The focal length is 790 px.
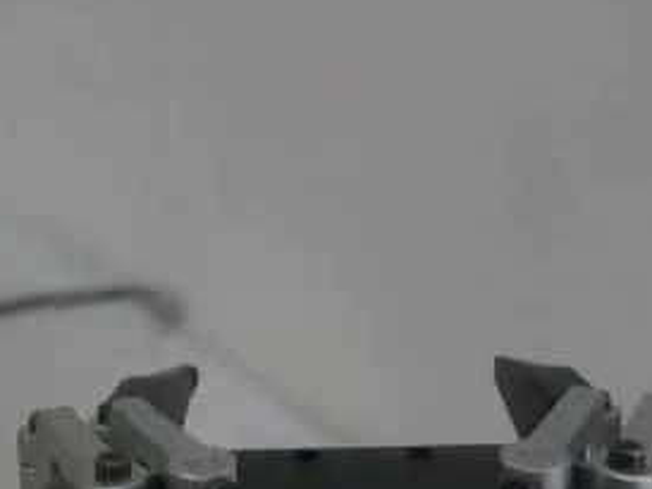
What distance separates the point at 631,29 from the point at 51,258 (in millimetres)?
425

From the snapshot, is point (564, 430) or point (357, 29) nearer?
point (564, 430)

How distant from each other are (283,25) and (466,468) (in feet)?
1.156

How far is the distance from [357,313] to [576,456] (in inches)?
13.83

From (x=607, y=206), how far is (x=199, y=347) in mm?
288

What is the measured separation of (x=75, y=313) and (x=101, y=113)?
5.50 inches

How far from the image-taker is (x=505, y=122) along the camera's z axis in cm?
43.0

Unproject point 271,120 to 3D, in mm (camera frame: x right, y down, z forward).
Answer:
(-34, -78, 491)

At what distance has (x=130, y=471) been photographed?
0.149 metres

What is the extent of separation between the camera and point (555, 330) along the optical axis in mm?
461

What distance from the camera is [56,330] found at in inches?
20.54

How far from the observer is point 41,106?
56.1cm

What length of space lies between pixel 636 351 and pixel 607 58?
0.166 meters

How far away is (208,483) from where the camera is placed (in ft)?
0.470

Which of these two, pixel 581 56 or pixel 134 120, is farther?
pixel 134 120

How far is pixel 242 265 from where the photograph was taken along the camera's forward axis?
0.538 meters

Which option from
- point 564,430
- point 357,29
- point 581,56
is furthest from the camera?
point 357,29

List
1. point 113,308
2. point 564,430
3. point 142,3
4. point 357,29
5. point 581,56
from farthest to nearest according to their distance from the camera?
point 113,308 → point 142,3 → point 357,29 → point 581,56 → point 564,430

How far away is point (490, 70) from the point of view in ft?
1.389

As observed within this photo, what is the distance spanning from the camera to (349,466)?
16.4 cm

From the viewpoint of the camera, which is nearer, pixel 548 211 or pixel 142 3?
pixel 548 211

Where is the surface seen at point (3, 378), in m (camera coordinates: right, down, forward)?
(-0.192, 0.079, 0.473)

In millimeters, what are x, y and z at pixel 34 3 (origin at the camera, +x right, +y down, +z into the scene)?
(-201, -166, 534)
